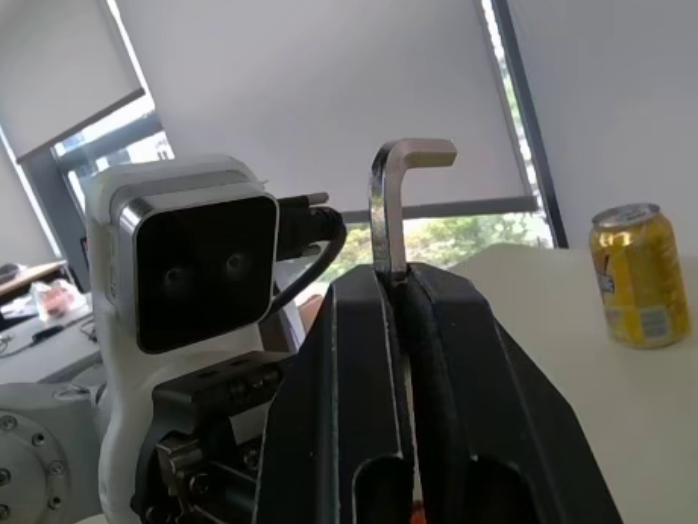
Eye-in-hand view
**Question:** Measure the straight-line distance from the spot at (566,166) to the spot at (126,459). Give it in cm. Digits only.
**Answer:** 93.2

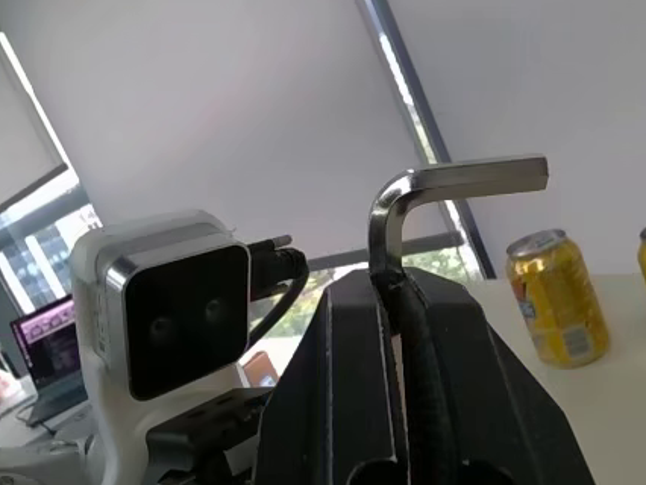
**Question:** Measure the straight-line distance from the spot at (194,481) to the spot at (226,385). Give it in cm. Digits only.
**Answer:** 4.4

